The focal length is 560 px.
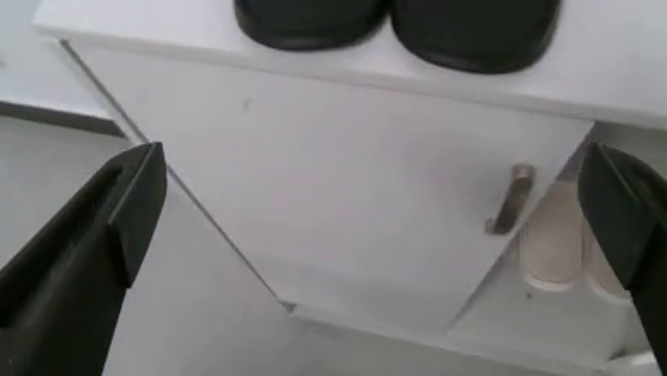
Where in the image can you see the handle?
[513, 201]

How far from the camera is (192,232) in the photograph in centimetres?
112.0

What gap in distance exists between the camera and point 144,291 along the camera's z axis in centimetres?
108.6

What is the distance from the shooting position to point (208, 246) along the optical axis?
1106 mm

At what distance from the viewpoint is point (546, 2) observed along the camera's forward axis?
0.30 meters

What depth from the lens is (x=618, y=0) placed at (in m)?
0.31
